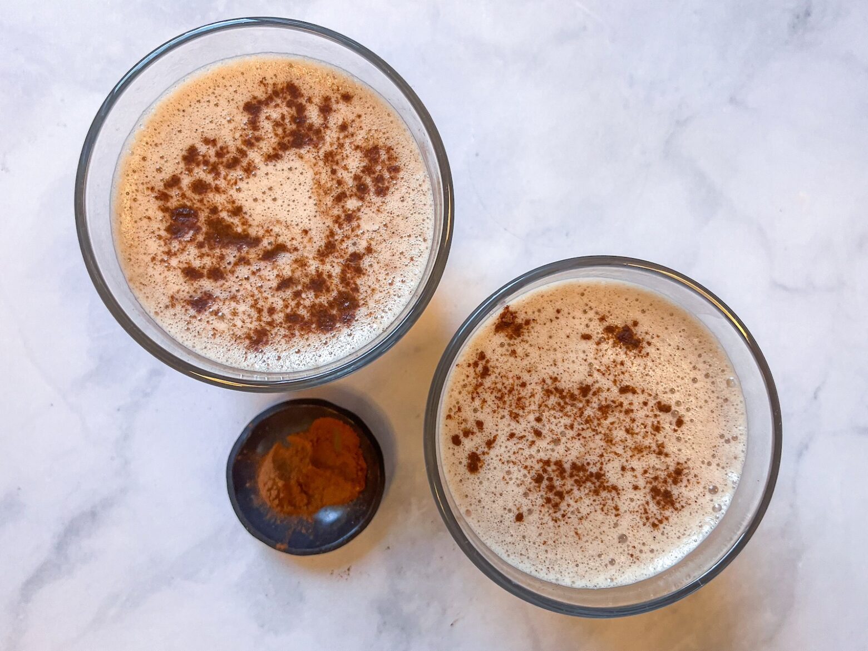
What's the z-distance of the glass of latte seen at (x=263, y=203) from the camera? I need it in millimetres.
206mm
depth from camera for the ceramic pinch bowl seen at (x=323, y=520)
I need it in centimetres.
22.7cm
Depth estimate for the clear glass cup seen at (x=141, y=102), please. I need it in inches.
8.1in
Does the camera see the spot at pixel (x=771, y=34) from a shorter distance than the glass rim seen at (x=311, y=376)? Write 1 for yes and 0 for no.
0
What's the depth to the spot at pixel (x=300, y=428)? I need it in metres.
0.228m
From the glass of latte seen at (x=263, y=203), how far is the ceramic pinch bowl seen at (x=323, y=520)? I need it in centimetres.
8.6cm
